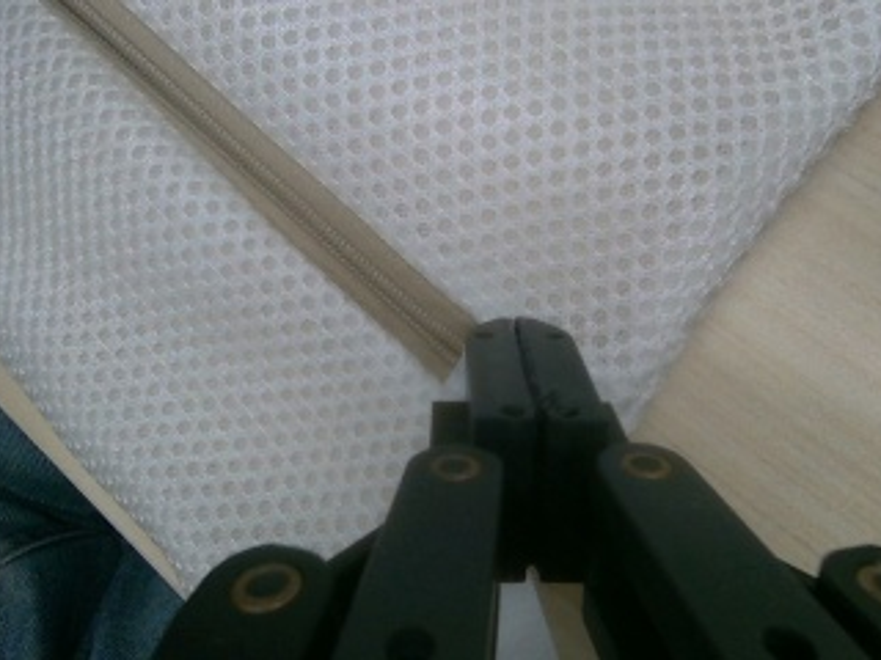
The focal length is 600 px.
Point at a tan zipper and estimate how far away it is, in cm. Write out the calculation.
Pixel: (328, 232)
Endpoints: (245, 193), (282, 153)
Size in the image = √((282 - 245)² + (193 - 153)²) = 54 px
Physical size ≈ 1.1 cm
Depth = focal length × physical size / size in the image = 600 × 1.1 / 54 = 12.2 cm
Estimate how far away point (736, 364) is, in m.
0.109
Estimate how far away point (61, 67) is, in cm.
13.3
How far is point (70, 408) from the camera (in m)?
0.126
